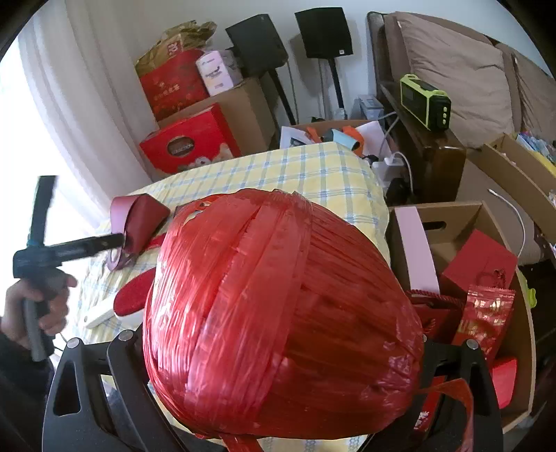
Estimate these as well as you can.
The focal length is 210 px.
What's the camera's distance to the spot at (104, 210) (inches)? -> roughly 19.2 inches
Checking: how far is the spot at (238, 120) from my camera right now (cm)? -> roughly 65.6 centimeters
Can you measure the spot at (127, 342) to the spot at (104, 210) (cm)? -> roughly 61.9 centimeters
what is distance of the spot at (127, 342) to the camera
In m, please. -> roughly 0.066 meters
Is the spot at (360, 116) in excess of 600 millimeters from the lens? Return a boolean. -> true
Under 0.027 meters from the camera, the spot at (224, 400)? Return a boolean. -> false
